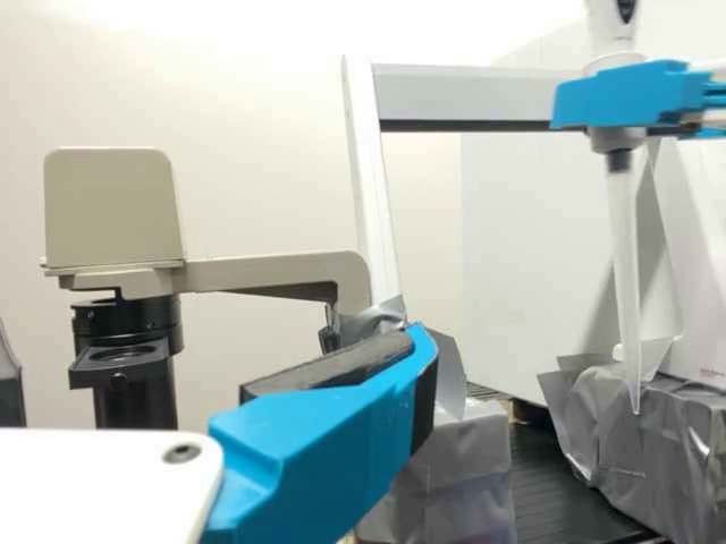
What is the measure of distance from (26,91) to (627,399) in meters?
1.07

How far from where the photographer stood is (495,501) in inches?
13.71

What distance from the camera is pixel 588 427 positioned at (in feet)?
1.60

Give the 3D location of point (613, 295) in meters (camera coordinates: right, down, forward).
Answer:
(0.262, 0.024, 0.524)

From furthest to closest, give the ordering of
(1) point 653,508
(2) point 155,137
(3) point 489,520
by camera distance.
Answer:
(2) point 155,137 > (1) point 653,508 > (3) point 489,520

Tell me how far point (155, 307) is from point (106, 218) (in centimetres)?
5.9

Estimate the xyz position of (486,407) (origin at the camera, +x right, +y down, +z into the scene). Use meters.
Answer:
(0.089, 0.098, 0.361)

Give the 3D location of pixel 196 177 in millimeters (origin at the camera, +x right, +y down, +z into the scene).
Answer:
(-327, -188, 980)

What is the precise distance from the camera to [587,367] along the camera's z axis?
0.51 meters

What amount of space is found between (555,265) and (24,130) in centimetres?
94.3

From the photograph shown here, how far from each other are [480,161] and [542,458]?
0.39 meters

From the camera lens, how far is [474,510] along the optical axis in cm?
34.4

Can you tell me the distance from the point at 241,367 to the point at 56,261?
76.3 cm

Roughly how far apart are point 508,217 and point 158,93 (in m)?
0.72

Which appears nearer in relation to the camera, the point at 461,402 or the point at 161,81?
the point at 461,402

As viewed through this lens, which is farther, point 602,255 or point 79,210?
point 602,255

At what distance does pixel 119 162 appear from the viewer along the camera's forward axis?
11.08 inches

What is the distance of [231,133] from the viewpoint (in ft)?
3.26

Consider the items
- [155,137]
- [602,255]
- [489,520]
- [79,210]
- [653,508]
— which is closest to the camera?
[79,210]

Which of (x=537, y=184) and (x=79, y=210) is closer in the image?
(x=79, y=210)

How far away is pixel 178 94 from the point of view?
38.35 inches

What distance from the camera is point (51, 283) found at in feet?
3.02

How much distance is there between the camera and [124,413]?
293mm
